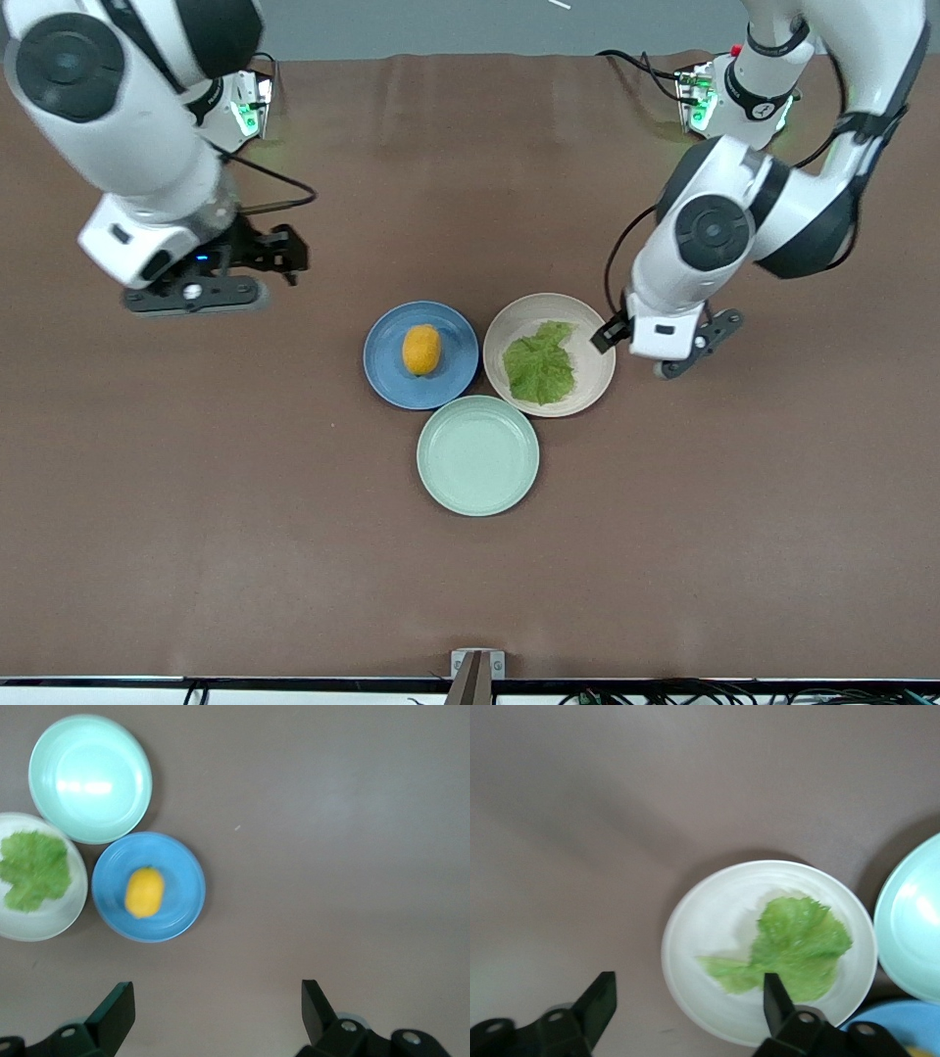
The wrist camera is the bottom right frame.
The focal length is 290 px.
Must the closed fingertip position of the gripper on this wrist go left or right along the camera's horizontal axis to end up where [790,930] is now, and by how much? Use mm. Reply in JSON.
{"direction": "right", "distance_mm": 102}

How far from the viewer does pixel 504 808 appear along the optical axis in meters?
0.32

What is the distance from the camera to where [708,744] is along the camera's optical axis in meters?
0.28

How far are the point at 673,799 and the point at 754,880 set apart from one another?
121mm

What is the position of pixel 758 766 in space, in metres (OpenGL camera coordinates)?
(0.052, 0.119, -0.286)

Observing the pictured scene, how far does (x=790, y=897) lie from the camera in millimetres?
307

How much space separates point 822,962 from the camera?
318 mm

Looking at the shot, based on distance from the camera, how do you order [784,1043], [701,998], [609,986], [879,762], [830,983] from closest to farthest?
[784,1043] < [609,986] < [879,762] < [830,983] < [701,998]

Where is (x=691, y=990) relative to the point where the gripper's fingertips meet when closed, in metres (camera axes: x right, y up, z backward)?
(-0.008, -0.066, -0.177)

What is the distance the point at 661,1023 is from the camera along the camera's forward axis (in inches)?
15.02

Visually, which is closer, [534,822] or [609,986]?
[609,986]

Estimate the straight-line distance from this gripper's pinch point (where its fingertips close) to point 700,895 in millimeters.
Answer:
150

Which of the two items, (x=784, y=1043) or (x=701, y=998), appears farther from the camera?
(x=701, y=998)

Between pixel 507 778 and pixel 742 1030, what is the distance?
39.7 centimetres

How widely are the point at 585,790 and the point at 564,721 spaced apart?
2.75 inches

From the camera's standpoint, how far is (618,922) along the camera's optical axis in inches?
13.66

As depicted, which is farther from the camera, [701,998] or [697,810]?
[701,998]

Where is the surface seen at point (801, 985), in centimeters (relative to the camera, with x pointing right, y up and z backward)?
(10.9, -11.7, -32.7)

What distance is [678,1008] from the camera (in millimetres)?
372

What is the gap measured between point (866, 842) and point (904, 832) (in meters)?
0.04

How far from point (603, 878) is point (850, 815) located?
0.915ft

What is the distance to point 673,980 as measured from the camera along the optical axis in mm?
330

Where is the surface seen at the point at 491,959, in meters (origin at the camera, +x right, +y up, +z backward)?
(-0.290, -0.101, -0.379)

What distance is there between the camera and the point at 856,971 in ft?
1.01

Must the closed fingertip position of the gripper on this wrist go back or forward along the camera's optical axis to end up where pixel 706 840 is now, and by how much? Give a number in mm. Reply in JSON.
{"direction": "forward", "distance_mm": 147}

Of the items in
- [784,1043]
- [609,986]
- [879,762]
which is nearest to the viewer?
[784,1043]

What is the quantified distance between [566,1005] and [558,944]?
0.09m
